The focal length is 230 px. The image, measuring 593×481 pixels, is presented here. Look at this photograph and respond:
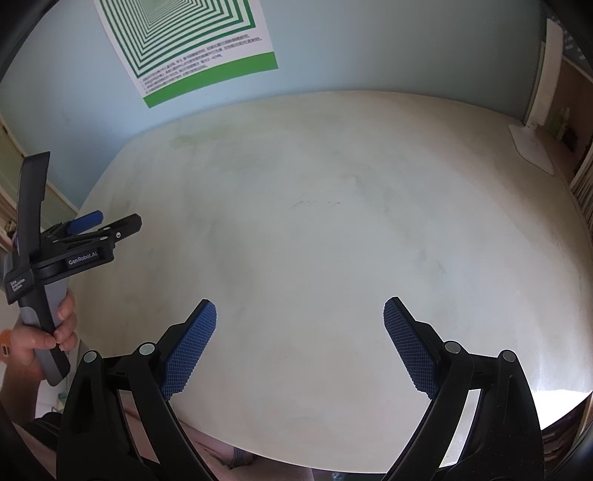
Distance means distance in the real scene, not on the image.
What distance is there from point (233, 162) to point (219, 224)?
13.5cm

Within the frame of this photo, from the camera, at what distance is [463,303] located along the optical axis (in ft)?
0.626

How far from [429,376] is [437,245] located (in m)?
0.207

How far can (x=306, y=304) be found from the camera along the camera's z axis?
22.9cm

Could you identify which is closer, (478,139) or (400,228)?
(400,228)

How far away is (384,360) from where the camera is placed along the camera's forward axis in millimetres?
184

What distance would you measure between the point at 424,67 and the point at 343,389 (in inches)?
24.43

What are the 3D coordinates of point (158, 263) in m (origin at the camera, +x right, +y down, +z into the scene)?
(-0.216, 0.034, 0.296)

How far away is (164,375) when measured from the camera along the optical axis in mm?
60

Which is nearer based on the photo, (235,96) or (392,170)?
(392,170)

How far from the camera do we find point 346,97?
0.431 m

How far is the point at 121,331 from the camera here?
248 mm

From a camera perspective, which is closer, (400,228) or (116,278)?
(400,228)

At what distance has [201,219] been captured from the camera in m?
0.320

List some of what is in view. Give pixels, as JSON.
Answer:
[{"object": "white stand", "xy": [534, 148]}]

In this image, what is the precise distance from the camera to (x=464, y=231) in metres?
0.230

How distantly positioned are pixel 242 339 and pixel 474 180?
386mm

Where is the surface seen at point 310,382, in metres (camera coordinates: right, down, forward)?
(0.010, 0.136, 0.187)
